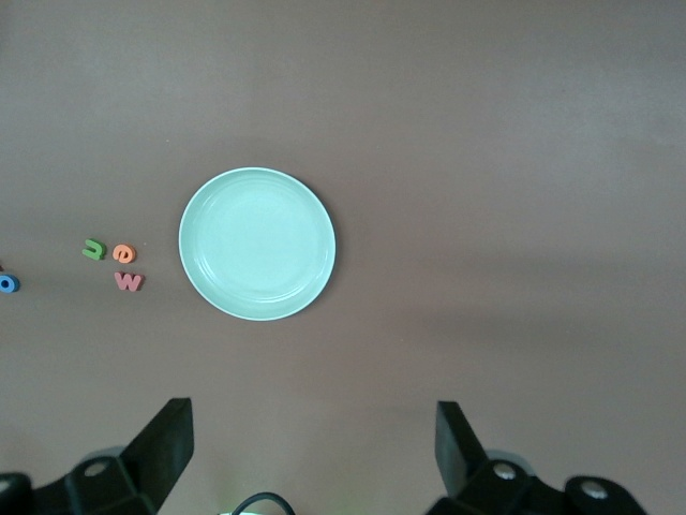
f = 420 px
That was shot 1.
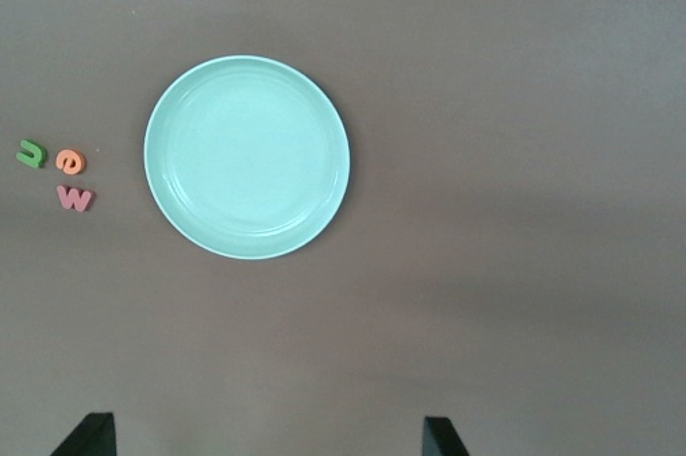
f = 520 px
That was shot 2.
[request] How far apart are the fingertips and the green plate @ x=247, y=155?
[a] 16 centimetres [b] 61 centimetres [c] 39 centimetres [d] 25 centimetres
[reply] [c] 39 centimetres
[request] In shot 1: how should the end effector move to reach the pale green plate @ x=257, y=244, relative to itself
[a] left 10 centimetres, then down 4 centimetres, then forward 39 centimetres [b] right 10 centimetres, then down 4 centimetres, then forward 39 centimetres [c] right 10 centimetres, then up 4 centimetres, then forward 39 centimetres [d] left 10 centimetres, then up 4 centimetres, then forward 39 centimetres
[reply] [d] left 10 centimetres, then up 4 centimetres, then forward 39 centimetres
